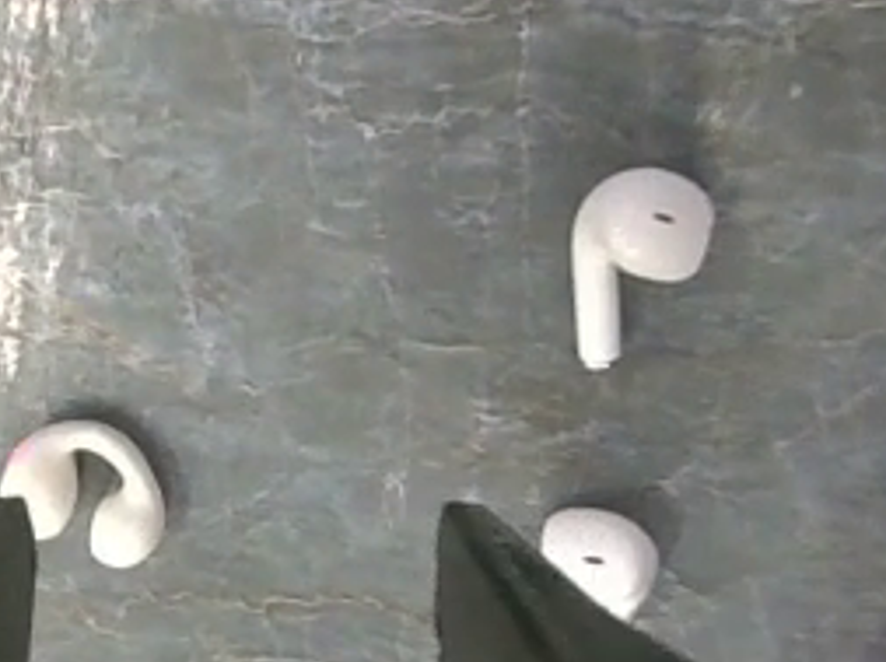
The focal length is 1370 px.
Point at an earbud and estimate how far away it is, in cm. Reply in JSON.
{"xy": [646, 225], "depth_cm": 18.8}
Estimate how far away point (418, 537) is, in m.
0.225
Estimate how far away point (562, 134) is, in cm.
19.7
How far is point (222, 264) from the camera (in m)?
0.216
